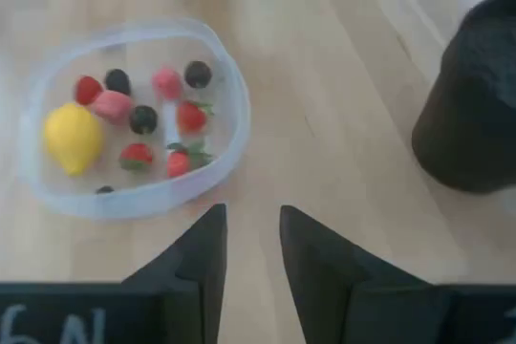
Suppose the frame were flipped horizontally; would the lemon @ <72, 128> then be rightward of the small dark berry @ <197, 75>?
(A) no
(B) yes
(B)
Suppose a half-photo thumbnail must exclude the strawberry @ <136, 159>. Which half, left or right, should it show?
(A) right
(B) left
(A)
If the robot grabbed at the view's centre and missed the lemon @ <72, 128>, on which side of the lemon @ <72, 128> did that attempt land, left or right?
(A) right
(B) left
(A)
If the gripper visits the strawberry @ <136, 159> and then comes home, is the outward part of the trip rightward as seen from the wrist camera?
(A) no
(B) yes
(A)
